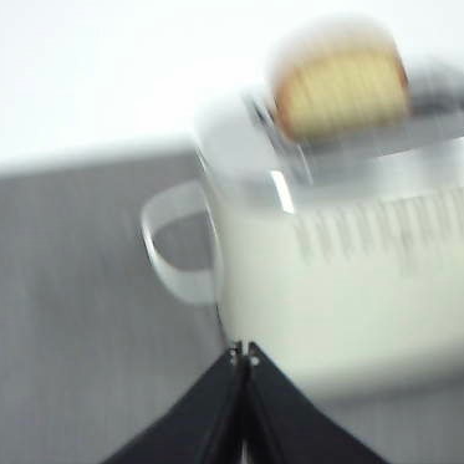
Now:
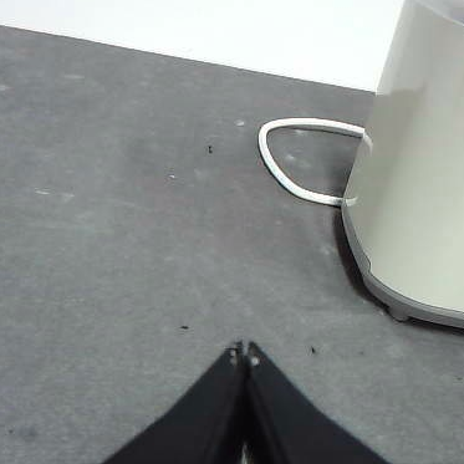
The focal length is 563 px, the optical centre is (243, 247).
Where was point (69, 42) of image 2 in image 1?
out of view
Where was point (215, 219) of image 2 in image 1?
[119, 337]
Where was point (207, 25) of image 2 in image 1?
[74, 131]
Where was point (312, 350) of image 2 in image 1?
hidden
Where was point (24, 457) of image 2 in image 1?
out of view
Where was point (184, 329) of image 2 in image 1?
hidden
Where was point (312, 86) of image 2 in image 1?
[183, 154]
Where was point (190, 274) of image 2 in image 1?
[107, 401]
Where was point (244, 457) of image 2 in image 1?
on the gripper
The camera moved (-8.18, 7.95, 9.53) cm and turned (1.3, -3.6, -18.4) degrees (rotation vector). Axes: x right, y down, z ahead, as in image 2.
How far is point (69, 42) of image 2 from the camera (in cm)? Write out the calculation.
Match in image 1: out of view, so can't triangulate
Depth ≈ 71.5 cm
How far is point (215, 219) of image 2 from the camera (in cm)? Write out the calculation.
Match in image 1: (119, 337)
Lens distortion: small
Without the rotation = (119, 337) rotated by (-1.3, 3.6, 18.4) degrees = (131, 311)
Disparity in y = 311 − 219 = 92 px
Pixels from centre = 311 − 247 = 64 px
Depth = (focal length × move down − pixels from centre × move ahead) ÷ disparity = (563 × 7.95 − 64 × 9.53) ÷ 92 = (4475.85 − 609.92) ÷ 92 = 3865.93 ÷ 92 = 42.0 cm
